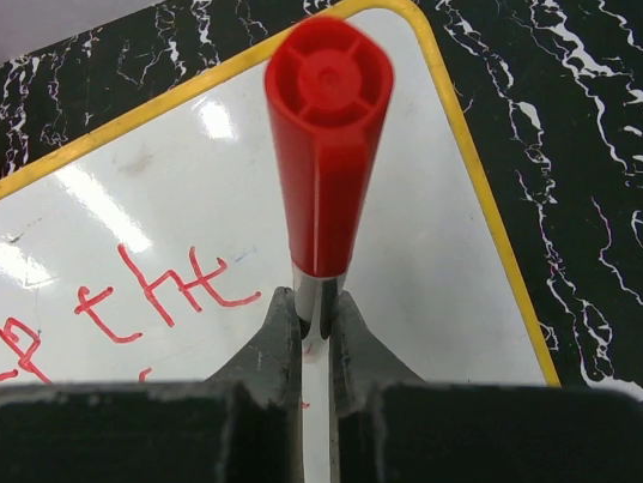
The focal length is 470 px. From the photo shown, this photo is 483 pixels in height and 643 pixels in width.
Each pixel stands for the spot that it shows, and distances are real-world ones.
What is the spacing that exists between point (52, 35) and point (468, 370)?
53.9cm

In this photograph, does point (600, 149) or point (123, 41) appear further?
point (123, 41)

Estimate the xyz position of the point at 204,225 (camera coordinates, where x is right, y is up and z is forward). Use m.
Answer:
(-0.044, 0.006, 0.178)

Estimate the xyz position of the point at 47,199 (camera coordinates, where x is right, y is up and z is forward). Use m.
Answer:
(-0.099, 0.015, 0.169)

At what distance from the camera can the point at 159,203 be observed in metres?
0.174

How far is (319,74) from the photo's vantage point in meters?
0.050

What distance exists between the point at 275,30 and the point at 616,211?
31.9cm

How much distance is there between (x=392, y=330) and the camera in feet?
0.666

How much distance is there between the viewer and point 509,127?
326mm

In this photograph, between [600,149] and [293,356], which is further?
[600,149]

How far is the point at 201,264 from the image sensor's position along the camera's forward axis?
18.2cm

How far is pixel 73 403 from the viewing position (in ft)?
0.111

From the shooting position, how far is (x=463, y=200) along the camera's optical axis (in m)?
0.183

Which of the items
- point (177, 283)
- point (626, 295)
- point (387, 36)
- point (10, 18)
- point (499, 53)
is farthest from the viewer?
point (10, 18)

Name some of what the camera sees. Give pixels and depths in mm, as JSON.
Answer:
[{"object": "red marker", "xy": [327, 155], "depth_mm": 52}]

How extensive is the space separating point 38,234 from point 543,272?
0.260 meters

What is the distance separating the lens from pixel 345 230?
0.070m

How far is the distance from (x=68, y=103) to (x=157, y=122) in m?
0.363
